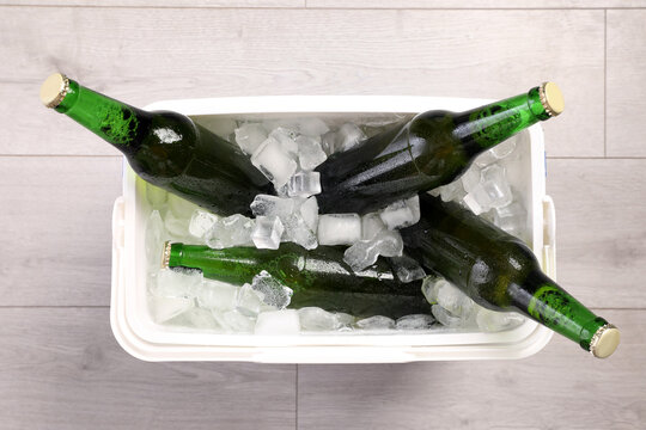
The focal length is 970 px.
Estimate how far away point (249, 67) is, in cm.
113.4
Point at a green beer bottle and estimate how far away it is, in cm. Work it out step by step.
Pixel: (308, 276)
Edges: (164, 250), (430, 305)
Size in the image = √((430 - 164)² + (305 - 250)²) = 272 px
True size ≈ 25.5 cm
Distance = focal length · true size / size in the image = 970 · 25.5 / 272 = 90.9 cm
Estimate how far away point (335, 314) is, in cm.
92.5
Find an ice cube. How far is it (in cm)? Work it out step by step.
Pixel: (373, 250)
Edges: (343, 260), (401, 238)
Size in the image = √((401 - 343)² + (260 - 238)²) = 62 px
True size ≈ 5.7 cm
Distance = focal length · true size / size in the image = 970 · 5.7 / 62 = 89.2 cm
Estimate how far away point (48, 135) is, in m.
1.132
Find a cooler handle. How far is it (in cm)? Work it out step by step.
Pixel: (549, 237)
Edges: (548, 196), (550, 276)
Size in the image = √((550 - 548)² + (276 - 196)²) = 80 px
True size ≈ 7.3 cm
Distance = focal length · true size / size in the image = 970 · 7.3 / 80 = 88.5 cm
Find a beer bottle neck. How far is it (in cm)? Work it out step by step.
Pixel: (564, 313)
Edges: (512, 283), (615, 348)
Size in the image = √((615 - 512)² + (348 - 283)²) = 122 px
True size ≈ 9.5 cm
Distance = focal length · true size / size in the image = 970 · 9.5 / 122 = 75.5 cm
